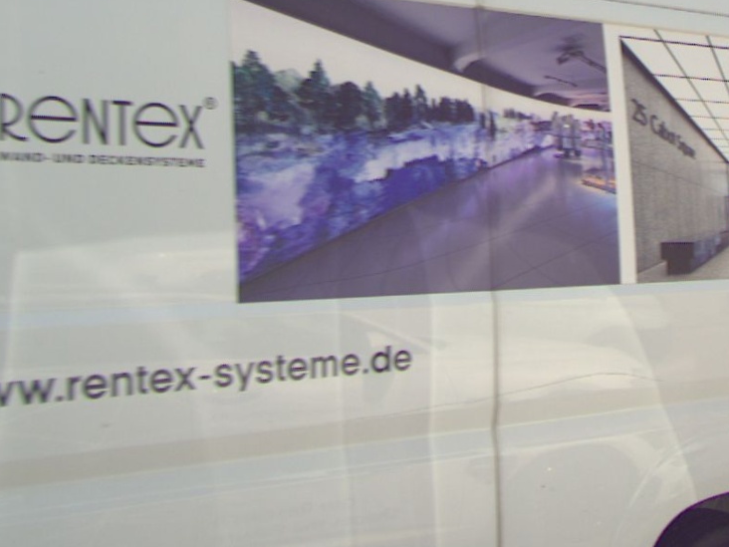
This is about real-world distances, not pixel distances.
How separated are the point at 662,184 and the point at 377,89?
2.80ft

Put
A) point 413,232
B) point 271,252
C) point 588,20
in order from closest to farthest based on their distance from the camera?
point 271,252 < point 413,232 < point 588,20

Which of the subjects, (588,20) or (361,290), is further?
(588,20)

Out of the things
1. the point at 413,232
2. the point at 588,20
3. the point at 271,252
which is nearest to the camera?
the point at 271,252

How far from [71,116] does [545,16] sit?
3.85 ft

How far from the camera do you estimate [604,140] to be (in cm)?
249

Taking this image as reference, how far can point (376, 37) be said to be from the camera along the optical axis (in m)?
2.24

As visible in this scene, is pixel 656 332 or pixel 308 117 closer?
pixel 308 117

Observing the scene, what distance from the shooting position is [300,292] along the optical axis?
2.13 metres

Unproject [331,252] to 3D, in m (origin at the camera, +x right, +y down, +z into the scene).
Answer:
(-0.07, -0.04, 2.15)

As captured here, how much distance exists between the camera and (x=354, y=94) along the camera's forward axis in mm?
2222

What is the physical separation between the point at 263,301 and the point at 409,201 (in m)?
0.42

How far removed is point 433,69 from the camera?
2270mm

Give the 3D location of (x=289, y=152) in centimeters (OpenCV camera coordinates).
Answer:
(-16, -25, 212)

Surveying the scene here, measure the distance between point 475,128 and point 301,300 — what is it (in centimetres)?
58

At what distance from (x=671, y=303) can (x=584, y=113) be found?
55cm

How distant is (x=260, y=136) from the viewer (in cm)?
212

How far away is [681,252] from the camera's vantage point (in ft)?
8.48

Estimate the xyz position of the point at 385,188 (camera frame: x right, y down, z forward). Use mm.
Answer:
(50, -185, 2225)

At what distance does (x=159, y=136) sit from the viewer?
2.03 m

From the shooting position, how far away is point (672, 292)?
8.38 feet

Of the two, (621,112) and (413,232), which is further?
(621,112)

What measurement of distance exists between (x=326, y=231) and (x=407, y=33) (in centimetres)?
50
